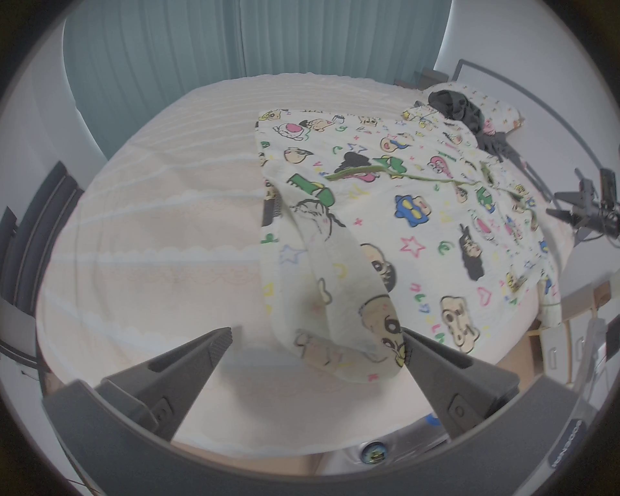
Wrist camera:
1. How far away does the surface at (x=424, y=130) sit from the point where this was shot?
Estimated at 11.1 in.
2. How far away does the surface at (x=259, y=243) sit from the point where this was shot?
Estimated at 5.3 in.
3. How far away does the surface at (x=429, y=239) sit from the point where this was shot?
Estimated at 5.6 in.
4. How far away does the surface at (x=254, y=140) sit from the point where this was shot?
Estimated at 8.9 in.
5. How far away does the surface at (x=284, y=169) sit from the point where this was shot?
Estimated at 6.9 in.
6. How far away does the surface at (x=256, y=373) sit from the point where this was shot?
Estimated at 3.5 in.
